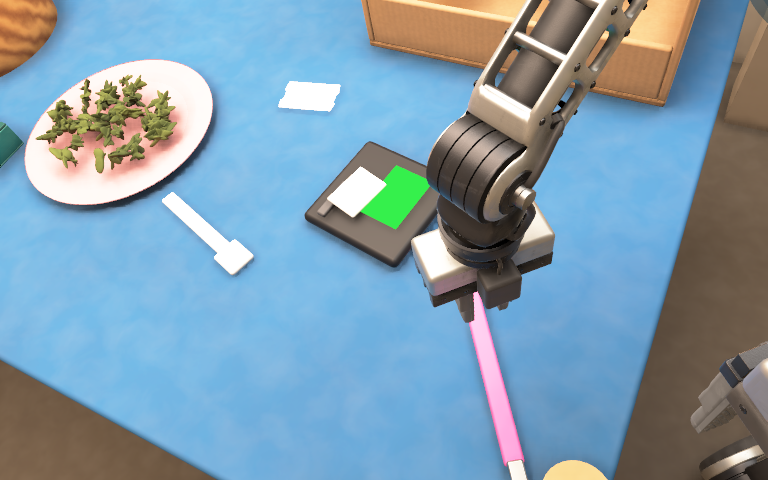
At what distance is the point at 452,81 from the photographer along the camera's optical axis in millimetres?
964

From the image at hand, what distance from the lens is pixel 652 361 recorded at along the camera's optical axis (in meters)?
1.417

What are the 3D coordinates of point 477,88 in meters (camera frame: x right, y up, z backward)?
(0.063, 0.102, -0.407)

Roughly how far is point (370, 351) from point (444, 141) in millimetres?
385

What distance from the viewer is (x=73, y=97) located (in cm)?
106.1

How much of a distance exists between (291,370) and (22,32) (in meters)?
0.878

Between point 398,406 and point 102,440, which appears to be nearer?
point 398,406

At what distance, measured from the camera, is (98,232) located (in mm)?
901

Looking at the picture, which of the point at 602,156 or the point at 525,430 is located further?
the point at 602,156

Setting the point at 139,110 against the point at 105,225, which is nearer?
the point at 105,225

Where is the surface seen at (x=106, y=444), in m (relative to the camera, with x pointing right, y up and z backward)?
(-0.688, -0.507, -1.504)

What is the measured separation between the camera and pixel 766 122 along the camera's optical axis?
5.565 ft

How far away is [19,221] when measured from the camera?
3.075 feet

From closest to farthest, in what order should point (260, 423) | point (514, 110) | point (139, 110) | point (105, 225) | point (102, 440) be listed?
point (514, 110), point (260, 423), point (105, 225), point (139, 110), point (102, 440)

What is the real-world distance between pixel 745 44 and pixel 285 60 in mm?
1493

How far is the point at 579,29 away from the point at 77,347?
0.725m

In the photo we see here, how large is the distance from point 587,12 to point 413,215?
1.494 feet

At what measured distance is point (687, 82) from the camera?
2.924ft

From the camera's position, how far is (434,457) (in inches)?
25.87

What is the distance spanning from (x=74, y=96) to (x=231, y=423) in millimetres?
687

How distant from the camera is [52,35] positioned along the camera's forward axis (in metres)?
1.196

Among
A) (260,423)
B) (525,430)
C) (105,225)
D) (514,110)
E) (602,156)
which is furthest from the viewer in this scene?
(105,225)

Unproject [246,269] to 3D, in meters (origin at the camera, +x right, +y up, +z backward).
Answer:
(-0.187, -0.040, -0.826)
